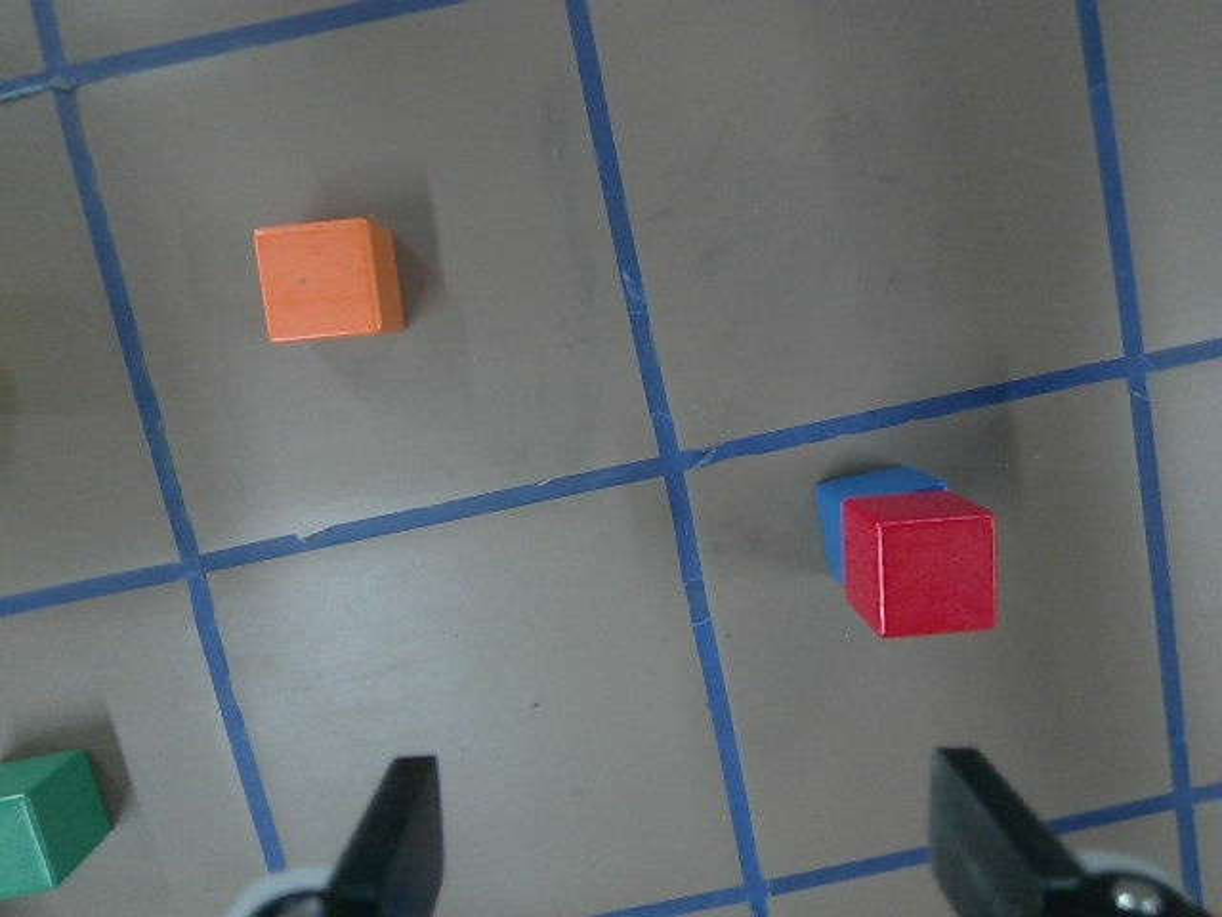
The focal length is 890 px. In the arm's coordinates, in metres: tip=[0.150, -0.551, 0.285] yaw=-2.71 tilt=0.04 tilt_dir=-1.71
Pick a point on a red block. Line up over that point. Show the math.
Red block: pixel (919, 549)
Spot straight below the gripper: (627, 531)
Offset right in the picture: about 0.112 m
Offset up in the picture: about 0.006 m (measured parallel to the ground, though from here the point appears below the landing spot)
Picture right, in the arm's axes = (cos(yaw), sin(yaw)) = (cos(-2.71), sin(-2.71)) = (-0.908, -0.418)
Picture up, in the arm's axes = (-sin(yaw), cos(yaw)) = (0.418, -0.908)
Move = offset right * picture right + offset up * picture up = 0.112 * (-0.908, -0.418) + 0.006 * (0.418, -0.908) = (-0.099, -0.052) m
New position = tip + move = (0.150, -0.551) + (-0.099, -0.052) = (0.051, -0.603) m
Distance to move = sqrt((-0.099)^2 + (-0.052)^2) = 0.112 m
Lined up already (within 0.02 m)? 0.112 >= 0.02, so no
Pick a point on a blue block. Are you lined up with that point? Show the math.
Blue block: pixel (902, 478)
Spot straight below the gripper: (627, 531)
Offset right in the picture: about 0.129 m
Offset up in the picture: about 0.027 m
Picture right, in the arm's axes = (cos(yaw), sin(yaw)) = (cos(-2.71), sin(-2.71)) = (-0.908, -0.418)
Picture up, in the arm's axes = (-sin(yaw), cos(yaw)) = (0.418, -0.908)
Move = offset right * picture right + offset up * picture up = 0.129 * (-0.908, -0.418) + 0.027 * (0.418, -0.908) = (-0.106, -0.078) m
New position = tip + move = (0.150, -0.551) + (-0.106, -0.078) = (0.044, -0.629) m
Distance to move = sqrt((-0.106)^2 + (-0.078)^2) = 0.132 m
Lined up (within 0.02 m)? 0.132 >= 0.02, so no
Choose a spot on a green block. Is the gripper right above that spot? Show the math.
Green block: pixel (52, 816)
Spot straight below the gripper: (627, 531)
Offset right in the picture: about -0.278 m
Offset up in the picture: about -0.125 m
Picture right, in the arm's axes = (cos(yaw), sin(yaw)) = (cos(-2.71), sin(-2.71)) = (-0.908, -0.418)
Picture up, in the arm's axes = (-sin(yaw), cos(yaw)) = (0.418, -0.908)
Move = offset right * picture right + offset up * picture up = -0.278 * (-0.908, -0.418) + (-0.125) * (0.418, -0.908) = (0.200, 0.230) m
New position = tip + move = (0.150, -0.551) + (0.200, 0.230) = (0.350, -0.321) m
Distance to move = sqrt(0.200^2 + 0.230^2) = 0.305 m
Lined up (within 0.02 m)? 0.305 >= 0.02, so no
